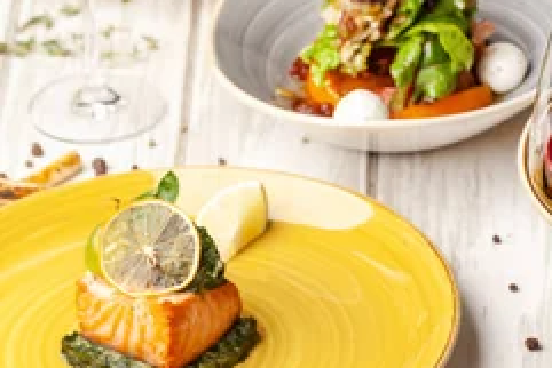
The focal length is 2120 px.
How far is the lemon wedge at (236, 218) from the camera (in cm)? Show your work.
Edge pixels: (199, 228), (262, 184)
Actual size ≈ 10.2 cm
Apparent size = √((262 - 199)² + (228 - 184)²) = 77 px
Distance = focal length · actual size / apparent size = 2120 · 10.2 / 77 = 280.8 cm
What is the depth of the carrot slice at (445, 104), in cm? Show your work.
Edge pixels: (392, 118), (491, 90)
Actual size ≈ 14.6 cm
Apparent size = √((491 - 392)² + (118 - 90)²) = 103 px
Distance = focal length · actual size / apparent size = 2120 · 14.6 / 103 = 300.5 cm
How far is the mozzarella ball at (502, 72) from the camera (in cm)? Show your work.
Edge pixels: (502, 41), (502, 96)
Actual size ≈ 8.1 cm
Apparent size = 96 - 41 = 55 px
Distance = focal length · actual size / apparent size = 2120 · 8.1 / 55 = 312.2 cm
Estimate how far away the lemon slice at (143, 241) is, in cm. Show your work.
Edge pixels: (98, 247), (201, 247)
Actual size ≈ 12.4 cm
Apparent size = 201 - 98 = 103 px
Distance = focal length · actual size / apparent size = 2120 · 12.4 / 103 = 255.2 cm
